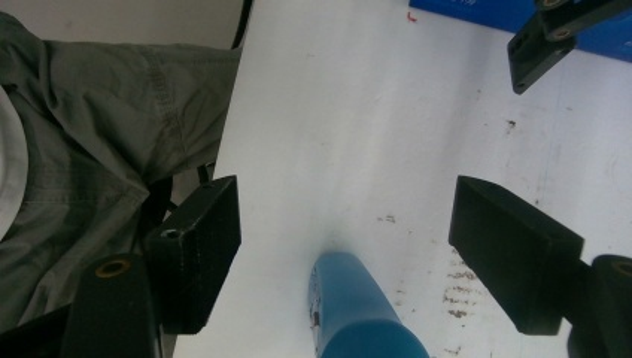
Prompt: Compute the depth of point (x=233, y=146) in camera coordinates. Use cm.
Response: 28.8 centimeters

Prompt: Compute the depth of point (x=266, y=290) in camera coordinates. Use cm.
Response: 28.3 centimeters

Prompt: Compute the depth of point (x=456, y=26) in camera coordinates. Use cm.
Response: 29.9 centimeters

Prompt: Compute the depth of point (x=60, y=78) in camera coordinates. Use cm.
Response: 35.7 centimeters

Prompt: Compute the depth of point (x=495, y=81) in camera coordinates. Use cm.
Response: 29.8 centimeters

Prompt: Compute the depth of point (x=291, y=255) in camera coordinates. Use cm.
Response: 28.5 centimeters

